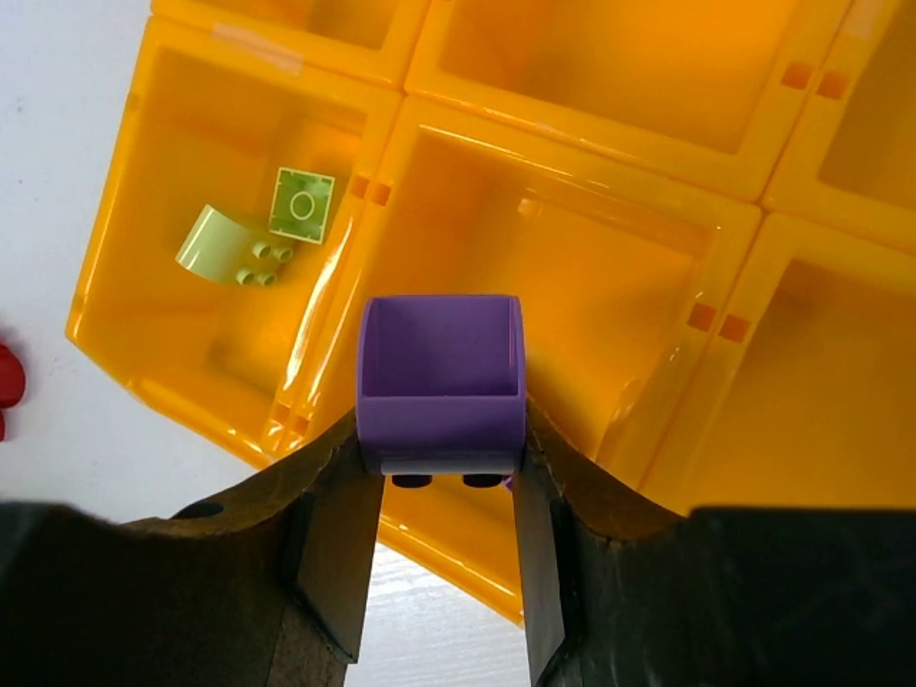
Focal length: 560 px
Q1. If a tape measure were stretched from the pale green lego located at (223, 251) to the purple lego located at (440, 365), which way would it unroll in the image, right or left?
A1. Right.

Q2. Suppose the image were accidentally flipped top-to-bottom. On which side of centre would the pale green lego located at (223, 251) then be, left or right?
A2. Left.

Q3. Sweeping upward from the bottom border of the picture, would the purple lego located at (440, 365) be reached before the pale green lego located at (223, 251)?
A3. Yes.

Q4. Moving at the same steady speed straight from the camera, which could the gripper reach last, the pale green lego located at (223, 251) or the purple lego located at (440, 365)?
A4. The pale green lego.

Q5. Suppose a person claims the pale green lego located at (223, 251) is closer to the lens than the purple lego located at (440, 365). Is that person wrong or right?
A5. Wrong.

